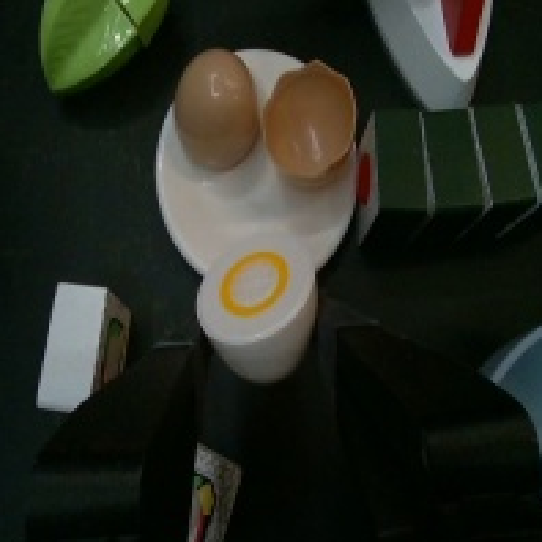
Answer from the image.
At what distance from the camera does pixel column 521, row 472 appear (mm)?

74

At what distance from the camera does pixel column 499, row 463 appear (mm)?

74

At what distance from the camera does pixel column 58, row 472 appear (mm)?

70

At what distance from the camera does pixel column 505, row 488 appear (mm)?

74

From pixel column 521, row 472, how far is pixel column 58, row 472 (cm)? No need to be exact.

8

